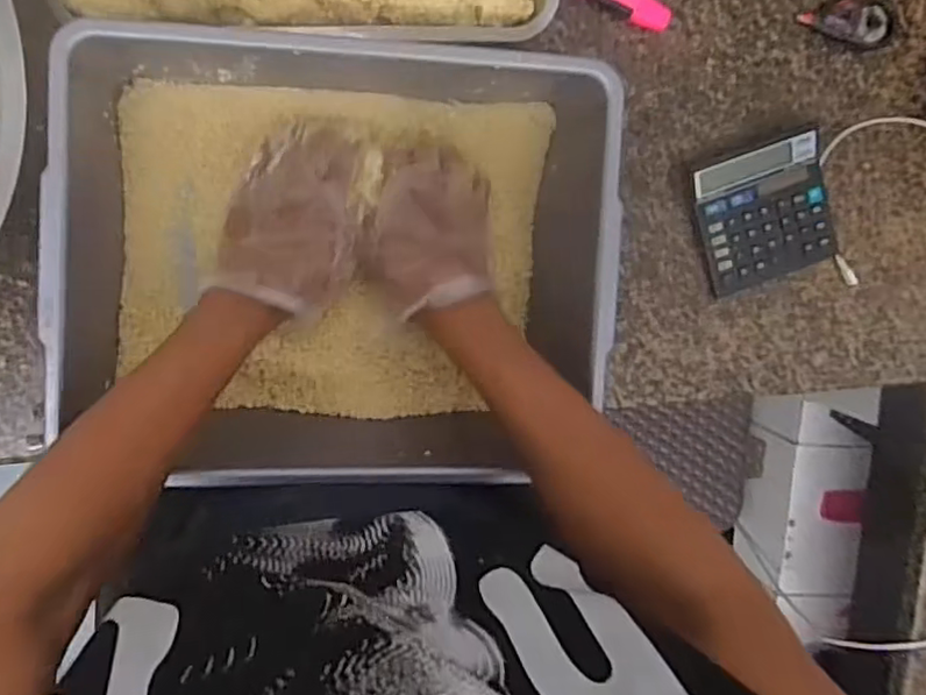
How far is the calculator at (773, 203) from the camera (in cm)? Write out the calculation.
Edges: (697, 236), (827, 193)
True size ≈ 12.5 cm
Size in the image = √((827 - 697)² + (236 - 193)²) = 137 px
Focal length ≈ 710 px
Distance = focal length × true size / size in the image = 710 × 12.5 / 137 = 64.8 cm
